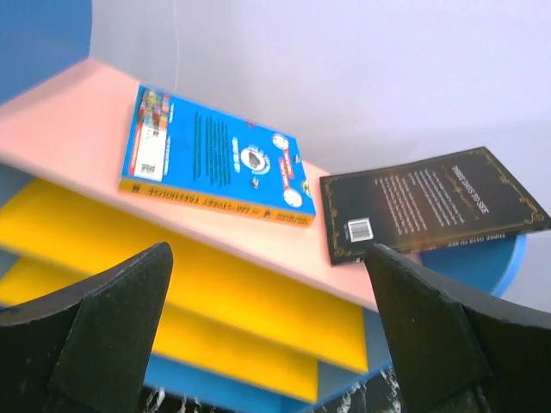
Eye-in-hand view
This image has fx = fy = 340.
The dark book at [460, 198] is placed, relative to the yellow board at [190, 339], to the right in this shot.
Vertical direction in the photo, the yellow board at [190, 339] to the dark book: up.
